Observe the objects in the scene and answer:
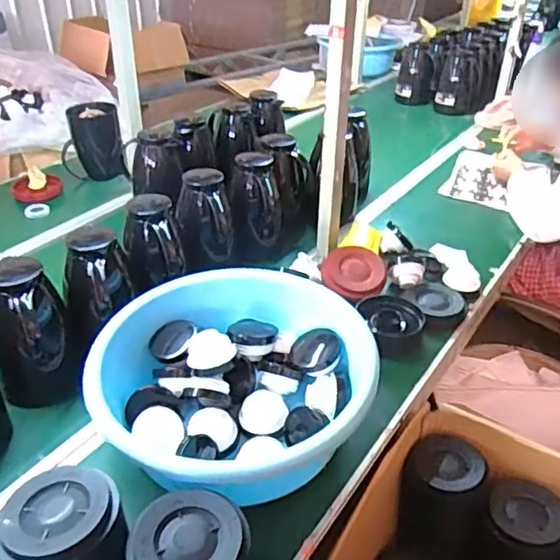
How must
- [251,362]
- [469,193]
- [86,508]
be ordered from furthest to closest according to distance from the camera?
[469,193] > [251,362] > [86,508]

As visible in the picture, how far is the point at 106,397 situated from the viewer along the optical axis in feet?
2.51

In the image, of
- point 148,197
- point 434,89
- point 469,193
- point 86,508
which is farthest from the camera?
point 434,89

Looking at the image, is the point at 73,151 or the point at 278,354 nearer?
the point at 278,354

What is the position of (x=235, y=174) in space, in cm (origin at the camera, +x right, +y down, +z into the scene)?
(-8.3, -19.9, 111.7)

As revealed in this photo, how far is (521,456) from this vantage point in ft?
2.96

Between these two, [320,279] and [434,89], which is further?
[434,89]

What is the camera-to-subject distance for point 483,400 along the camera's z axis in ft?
4.71

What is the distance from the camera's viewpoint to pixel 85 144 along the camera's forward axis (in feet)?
4.46

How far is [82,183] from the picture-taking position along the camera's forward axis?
1.40 metres

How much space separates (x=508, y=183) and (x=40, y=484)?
1230 mm

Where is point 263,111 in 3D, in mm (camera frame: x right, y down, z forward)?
(-39, -406, 1421)

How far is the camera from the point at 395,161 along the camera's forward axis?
205.6 centimetres

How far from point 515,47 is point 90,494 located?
5.772 ft

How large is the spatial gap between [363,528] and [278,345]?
28.2cm

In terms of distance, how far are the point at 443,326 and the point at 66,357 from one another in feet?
2.01

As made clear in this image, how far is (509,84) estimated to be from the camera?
5.986 ft

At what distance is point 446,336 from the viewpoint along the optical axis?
996 millimetres

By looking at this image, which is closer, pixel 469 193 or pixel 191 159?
pixel 191 159

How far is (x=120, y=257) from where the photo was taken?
897 mm

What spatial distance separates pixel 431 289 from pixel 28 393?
2.295 ft

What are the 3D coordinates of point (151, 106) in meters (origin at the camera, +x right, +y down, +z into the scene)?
(-0.564, -0.762, 2.593)

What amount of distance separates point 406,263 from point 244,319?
13.73 inches
